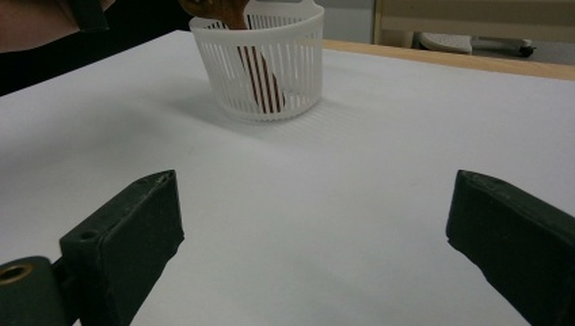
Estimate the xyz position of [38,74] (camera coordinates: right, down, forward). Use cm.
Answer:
(-49.1, -17.5, 57.9)

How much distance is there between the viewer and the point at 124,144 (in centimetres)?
30.9

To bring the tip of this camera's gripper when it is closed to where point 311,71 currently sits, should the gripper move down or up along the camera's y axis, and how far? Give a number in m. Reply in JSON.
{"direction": "up", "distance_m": 0.096}

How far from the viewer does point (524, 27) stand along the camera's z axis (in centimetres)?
109.3

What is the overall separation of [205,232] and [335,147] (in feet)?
0.43

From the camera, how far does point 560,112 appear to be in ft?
0.87

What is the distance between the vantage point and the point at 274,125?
0.996 feet

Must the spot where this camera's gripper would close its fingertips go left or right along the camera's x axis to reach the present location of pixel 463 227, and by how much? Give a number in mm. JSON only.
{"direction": "right", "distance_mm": 44}

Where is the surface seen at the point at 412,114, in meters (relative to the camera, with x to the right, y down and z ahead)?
(0.125, -0.047, 0.291)

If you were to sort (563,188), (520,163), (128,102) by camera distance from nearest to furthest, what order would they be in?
(563,188) → (520,163) → (128,102)

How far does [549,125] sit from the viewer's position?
9.94 inches

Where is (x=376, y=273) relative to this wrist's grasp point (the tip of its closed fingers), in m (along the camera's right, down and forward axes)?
(0.042, 0.057, 0.056)

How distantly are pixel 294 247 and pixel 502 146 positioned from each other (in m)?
0.19

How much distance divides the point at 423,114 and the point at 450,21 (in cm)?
120.9

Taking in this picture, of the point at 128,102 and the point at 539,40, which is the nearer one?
the point at 128,102

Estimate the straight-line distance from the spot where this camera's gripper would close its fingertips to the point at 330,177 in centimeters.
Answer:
12.5

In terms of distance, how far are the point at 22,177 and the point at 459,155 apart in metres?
0.40

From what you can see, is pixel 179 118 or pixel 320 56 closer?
pixel 320 56

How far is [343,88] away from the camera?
1.147 ft

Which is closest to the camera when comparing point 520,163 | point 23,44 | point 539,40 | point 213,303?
point 213,303

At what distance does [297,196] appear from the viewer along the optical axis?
22.3 cm

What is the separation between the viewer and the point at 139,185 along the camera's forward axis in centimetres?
7.6

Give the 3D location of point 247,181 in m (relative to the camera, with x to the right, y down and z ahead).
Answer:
(-0.032, 0.015, 0.242)

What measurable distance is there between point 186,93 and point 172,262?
264 millimetres

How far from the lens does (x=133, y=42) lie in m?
0.77

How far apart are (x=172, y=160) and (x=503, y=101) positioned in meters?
0.33

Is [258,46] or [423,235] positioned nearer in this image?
[423,235]
